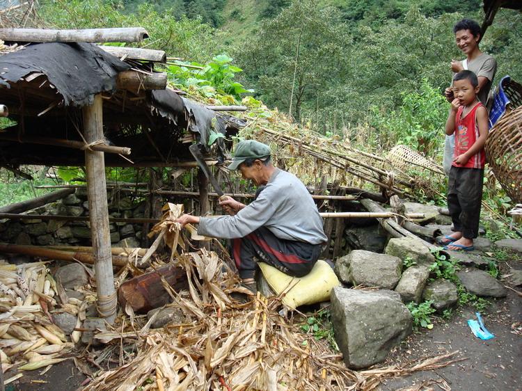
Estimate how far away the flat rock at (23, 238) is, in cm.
544.1
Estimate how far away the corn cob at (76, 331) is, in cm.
331.5
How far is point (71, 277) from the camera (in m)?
4.098
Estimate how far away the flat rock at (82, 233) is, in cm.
602.7
